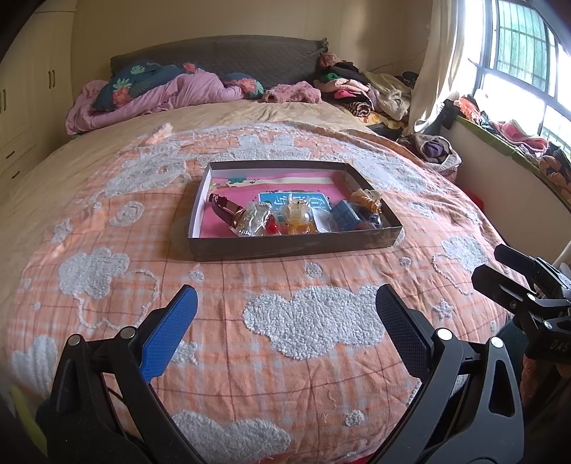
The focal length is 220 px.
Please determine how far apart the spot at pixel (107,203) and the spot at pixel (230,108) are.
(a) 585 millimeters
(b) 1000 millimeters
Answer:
b
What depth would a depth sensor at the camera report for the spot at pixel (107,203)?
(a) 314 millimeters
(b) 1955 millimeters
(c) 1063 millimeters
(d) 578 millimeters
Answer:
a
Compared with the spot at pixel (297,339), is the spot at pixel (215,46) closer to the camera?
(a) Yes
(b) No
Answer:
b
